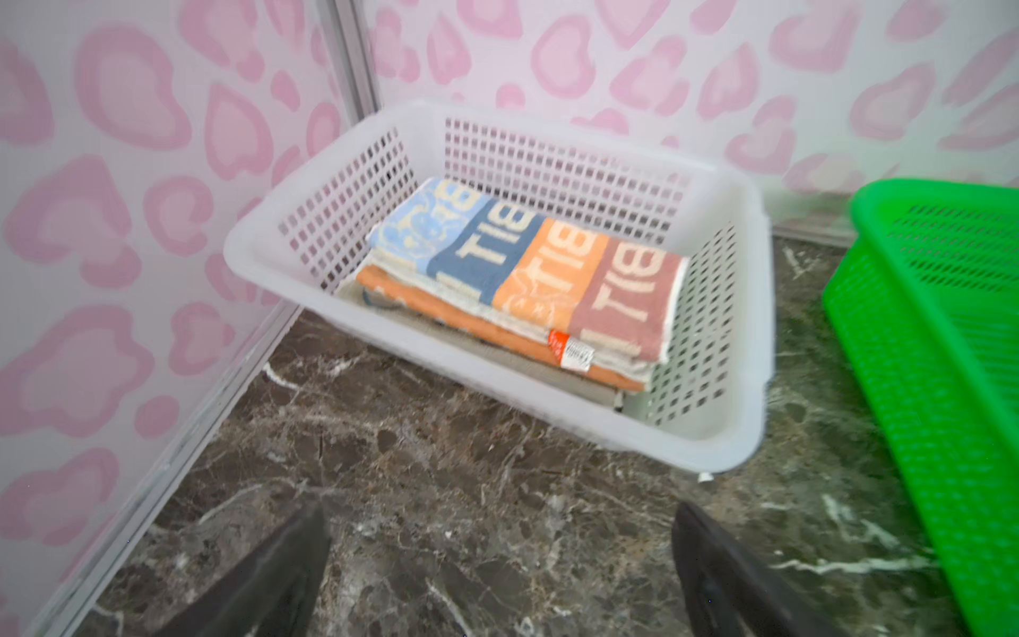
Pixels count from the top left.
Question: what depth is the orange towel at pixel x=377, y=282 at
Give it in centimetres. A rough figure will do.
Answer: 31

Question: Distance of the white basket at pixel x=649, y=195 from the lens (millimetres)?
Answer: 339

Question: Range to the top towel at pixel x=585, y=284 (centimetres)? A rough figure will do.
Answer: 30

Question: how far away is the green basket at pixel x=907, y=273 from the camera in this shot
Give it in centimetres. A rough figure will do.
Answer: 25

